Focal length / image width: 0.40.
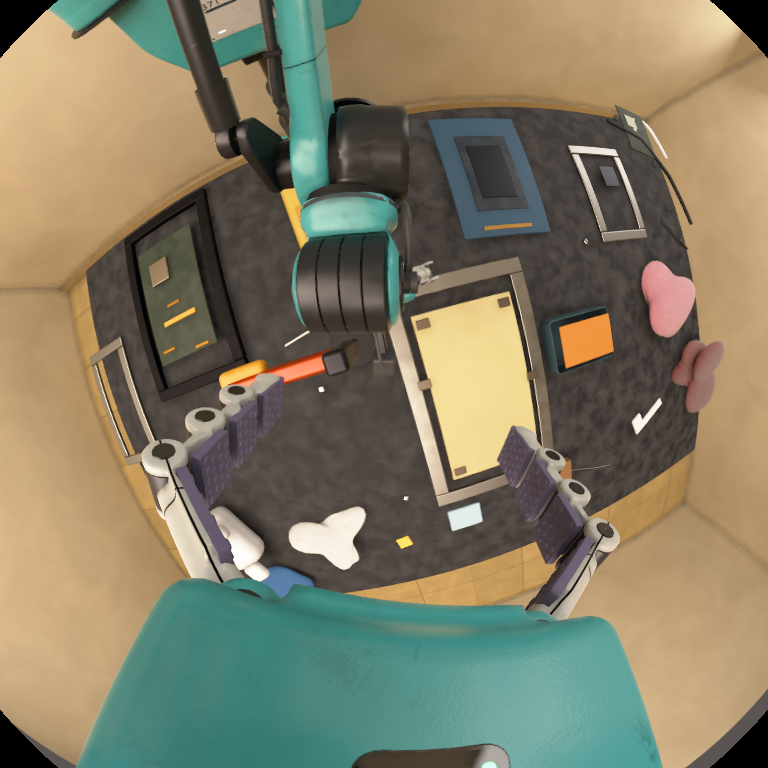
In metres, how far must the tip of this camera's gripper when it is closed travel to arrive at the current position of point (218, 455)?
0.086

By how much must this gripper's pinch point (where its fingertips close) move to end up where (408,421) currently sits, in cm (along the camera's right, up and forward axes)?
(4.7, -6.3, 50.7)

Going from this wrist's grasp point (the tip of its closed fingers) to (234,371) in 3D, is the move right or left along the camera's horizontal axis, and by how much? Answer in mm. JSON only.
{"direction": "left", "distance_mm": 218}

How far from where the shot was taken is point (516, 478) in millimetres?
130

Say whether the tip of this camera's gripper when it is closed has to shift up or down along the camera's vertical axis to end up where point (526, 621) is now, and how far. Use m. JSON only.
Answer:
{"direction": "down", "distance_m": 0.024}

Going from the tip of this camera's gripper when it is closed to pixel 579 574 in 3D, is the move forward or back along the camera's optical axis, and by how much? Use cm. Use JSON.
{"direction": "back", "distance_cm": 8.9}

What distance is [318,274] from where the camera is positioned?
167 millimetres

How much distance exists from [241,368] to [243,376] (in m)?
0.012

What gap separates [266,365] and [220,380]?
75 millimetres

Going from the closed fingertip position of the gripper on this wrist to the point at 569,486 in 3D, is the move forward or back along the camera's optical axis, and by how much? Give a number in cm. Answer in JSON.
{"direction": "back", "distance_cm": 5.0}

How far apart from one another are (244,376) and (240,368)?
0.014m

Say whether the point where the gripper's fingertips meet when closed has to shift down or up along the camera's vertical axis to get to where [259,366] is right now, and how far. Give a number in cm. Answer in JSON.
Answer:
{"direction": "up", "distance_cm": 4.3}

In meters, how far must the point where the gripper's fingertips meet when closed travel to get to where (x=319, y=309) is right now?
0.083

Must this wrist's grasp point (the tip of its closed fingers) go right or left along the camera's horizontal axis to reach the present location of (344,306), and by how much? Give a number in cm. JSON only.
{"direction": "left", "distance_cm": 3.0}

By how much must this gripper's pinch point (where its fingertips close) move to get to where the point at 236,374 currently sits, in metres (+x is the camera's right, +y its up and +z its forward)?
(-0.214, 0.032, 0.245)

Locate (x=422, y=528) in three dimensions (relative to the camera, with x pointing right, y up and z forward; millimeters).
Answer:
(99, -371, 716)

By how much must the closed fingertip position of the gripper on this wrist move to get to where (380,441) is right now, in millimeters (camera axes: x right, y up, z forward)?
(-14, -109, 516)

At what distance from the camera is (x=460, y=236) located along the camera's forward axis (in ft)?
1.885

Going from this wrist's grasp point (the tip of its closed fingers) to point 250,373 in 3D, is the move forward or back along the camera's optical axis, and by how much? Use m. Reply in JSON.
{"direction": "forward", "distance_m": 0.245}

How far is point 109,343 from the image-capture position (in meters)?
0.594
